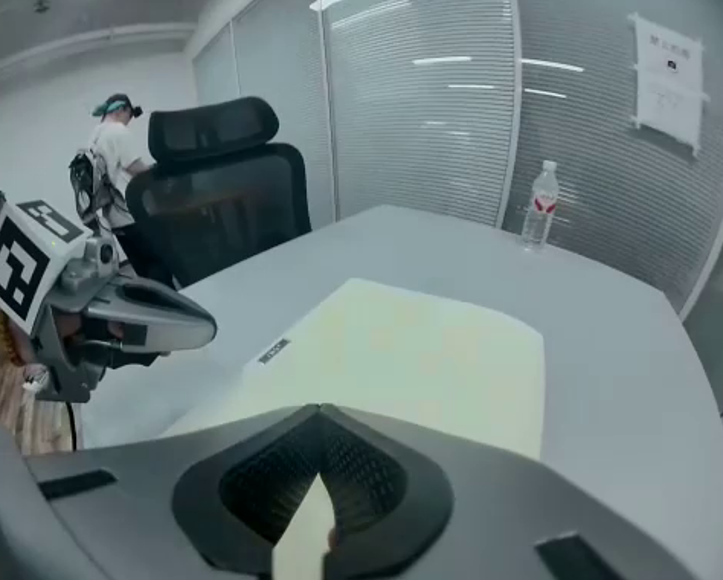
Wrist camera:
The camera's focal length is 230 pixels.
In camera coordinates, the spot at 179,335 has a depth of 15cm.
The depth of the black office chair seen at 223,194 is 51cm.
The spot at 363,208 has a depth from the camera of 150cm.
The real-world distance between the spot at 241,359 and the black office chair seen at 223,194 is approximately 47cm.
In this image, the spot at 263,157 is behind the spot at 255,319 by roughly 24cm.
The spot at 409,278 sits 43cm from the camera.
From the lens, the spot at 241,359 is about 25cm away.
